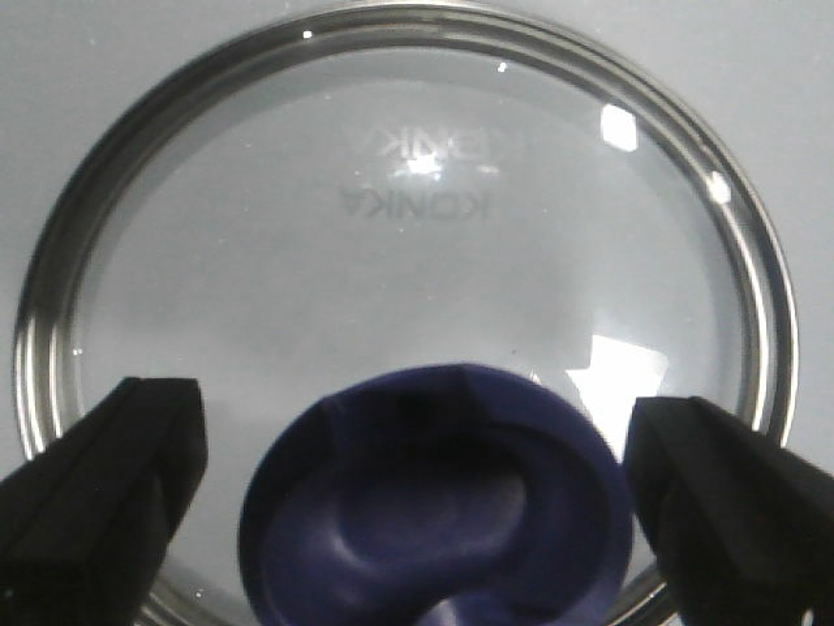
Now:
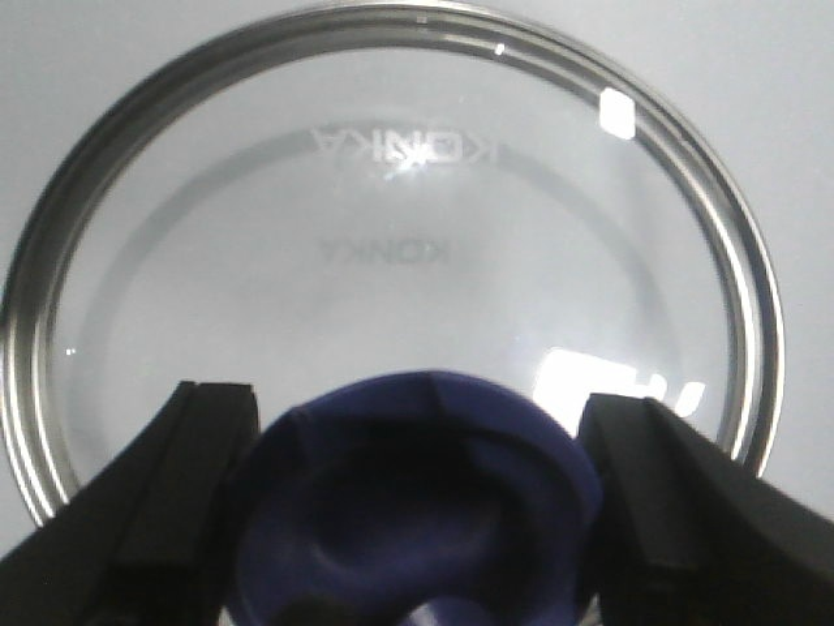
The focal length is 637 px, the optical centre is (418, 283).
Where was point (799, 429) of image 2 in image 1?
out of view
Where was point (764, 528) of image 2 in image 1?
on the gripper
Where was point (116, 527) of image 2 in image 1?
on the gripper
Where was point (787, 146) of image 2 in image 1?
out of view
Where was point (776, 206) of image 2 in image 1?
out of view
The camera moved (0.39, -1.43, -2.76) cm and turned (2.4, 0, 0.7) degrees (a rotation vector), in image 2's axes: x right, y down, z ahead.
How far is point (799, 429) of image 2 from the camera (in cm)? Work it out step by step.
Match in image 1: out of view, so can't triangulate
Depth by eye ≈ 19.4 cm
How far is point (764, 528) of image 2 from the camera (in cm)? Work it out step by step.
Match in image 1: it moves with the camera, so can't triangulate
Depth by eye ≈ 7.2 cm
